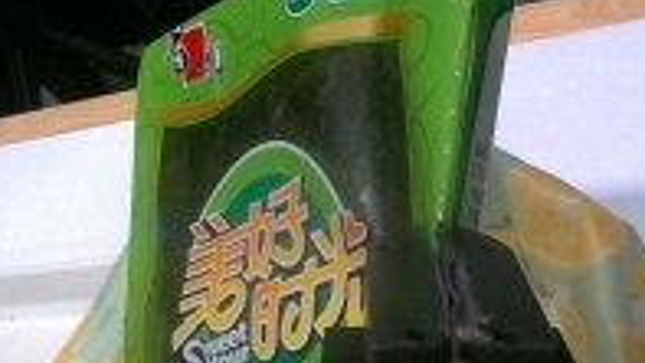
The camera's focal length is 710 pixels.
Need to know the nearer one: the spot at column 50, row 318 or the spot at column 260, row 80. Answer in a sentence.
Answer:
Of the spot at column 260, row 80 and the spot at column 50, row 318, the one nearer the lens is the spot at column 260, row 80.
Distance of the spot at column 171, row 220 from the lens? Answer in a sentence.
Answer:
The spot at column 171, row 220 is at a depth of 17.5 cm.
The spot at column 338, row 292 closer than the spot at column 234, row 73?
Answer:
yes
Going by depth from the camera, is the spot at column 630, row 83 the nearer one relative to the spot at column 384, row 132?
Answer:
no
Find the distance between the spot at column 50, row 318 and the spot at column 630, row 83. Answer in a sentence.
Answer:
The distance from the spot at column 50, row 318 to the spot at column 630, row 83 is 39.0 cm.
Kindly provide the distance between the spot at column 234, row 73 and the spot at column 338, row 292. Answer in a sentence.
Answer:
The spot at column 338, row 292 lies at a distance from the spot at column 234, row 73 of about 6.5 cm.
